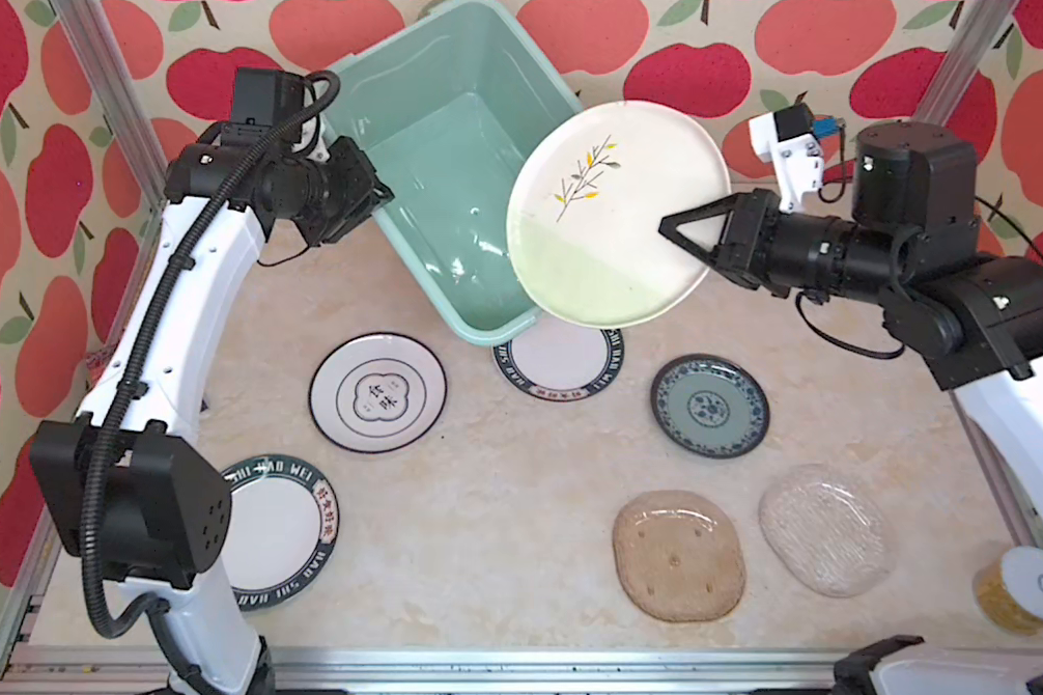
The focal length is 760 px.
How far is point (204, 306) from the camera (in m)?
0.515
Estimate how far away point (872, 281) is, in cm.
52.5
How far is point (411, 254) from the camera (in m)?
0.787
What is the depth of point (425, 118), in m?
1.029
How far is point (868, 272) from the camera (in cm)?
52.5
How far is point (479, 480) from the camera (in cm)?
93.5
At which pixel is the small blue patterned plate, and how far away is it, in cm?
(714, 407), 98.4 cm
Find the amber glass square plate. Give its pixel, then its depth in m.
(679, 557), 0.868 m
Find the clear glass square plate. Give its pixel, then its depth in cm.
(827, 524), 88.9 cm
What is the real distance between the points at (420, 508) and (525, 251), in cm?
38.9
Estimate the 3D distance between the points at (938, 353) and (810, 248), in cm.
11.8
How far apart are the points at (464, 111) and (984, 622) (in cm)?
85.2
